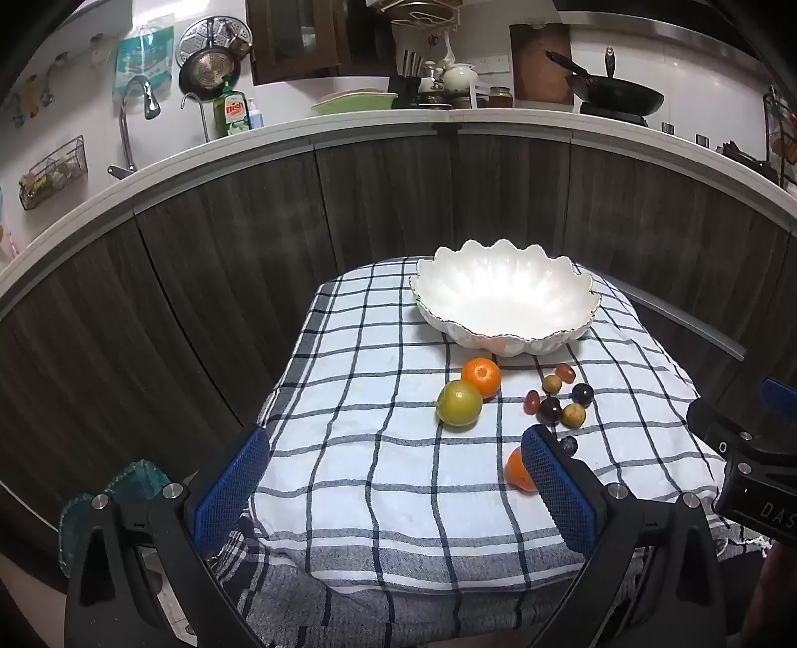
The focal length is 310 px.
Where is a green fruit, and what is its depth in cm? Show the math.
Pixel: (458, 401)
Opposite edges: (449, 424), (470, 383)
Apparent size = √((470 - 449)² + (424 - 383)²) = 46 px
Real size ≈ 4.6 cm
Depth = focal length × real size / apparent size = 310 × 4.6 / 46 = 31.0 cm
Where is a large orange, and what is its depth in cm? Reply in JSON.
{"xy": [479, 372], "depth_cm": 32.7}
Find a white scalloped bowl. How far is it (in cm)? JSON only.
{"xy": [504, 300], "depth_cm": 48.7}
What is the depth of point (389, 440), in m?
0.303
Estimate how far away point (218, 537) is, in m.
0.061
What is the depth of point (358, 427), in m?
0.321
